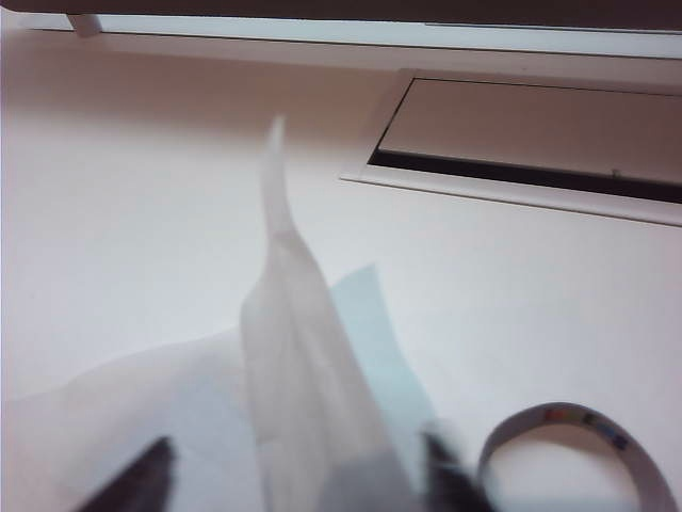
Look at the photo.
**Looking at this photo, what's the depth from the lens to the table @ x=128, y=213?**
10.2 in

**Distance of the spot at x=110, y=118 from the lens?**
13.1 in

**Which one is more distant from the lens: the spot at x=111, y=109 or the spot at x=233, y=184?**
the spot at x=111, y=109

